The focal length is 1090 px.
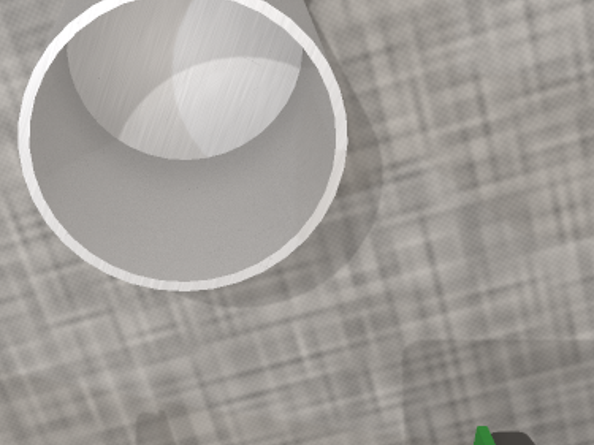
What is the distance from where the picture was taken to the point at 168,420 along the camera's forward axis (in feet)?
1.451

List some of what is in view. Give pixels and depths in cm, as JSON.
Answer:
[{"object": "mug", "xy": [186, 100], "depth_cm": 38.3}]

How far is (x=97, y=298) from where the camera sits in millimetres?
417

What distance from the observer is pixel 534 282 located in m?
0.430

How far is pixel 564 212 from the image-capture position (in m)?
0.419

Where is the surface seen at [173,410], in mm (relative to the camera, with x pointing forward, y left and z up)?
(441, 50, -77)

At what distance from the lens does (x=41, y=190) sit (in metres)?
0.292

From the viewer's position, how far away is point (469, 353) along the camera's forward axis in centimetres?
44.1

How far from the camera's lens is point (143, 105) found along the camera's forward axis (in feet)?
1.254

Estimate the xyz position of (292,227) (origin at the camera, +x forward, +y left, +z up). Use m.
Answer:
(0.308, 0.001, -0.001)

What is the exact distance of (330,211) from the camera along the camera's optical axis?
410 mm
